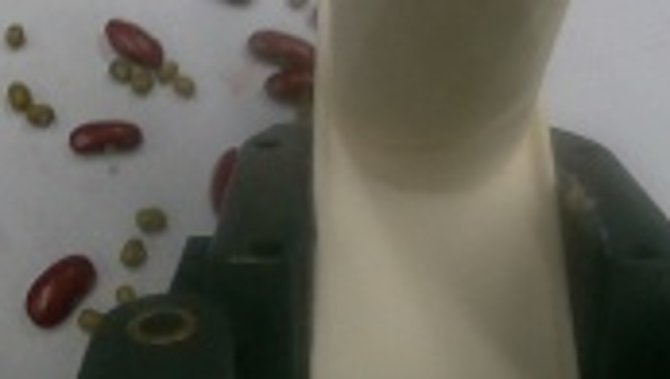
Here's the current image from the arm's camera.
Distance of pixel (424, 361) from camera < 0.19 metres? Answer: Yes
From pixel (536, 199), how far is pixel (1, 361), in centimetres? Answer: Roughly 10 centimetres in a straight line.
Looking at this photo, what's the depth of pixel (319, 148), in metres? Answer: The camera is 0.10 metres from pixel (319, 148).
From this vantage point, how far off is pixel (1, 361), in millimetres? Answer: About 147 millimetres.
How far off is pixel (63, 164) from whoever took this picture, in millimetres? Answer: Its depth is about 167 millimetres.
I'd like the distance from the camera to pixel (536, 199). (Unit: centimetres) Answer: I'd estimate 9 centimetres.
